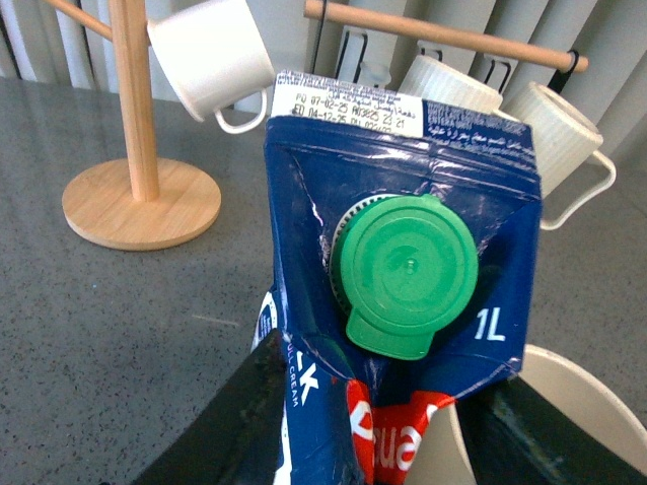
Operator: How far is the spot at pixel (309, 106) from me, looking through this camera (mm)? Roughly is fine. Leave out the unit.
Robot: 89
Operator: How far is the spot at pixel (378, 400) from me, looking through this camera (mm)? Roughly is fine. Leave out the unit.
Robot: 86
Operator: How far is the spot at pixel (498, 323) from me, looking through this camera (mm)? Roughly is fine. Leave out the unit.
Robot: 76
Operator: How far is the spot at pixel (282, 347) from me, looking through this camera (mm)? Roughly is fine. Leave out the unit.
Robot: 83
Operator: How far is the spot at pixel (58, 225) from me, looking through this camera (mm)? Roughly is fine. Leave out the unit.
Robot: 321
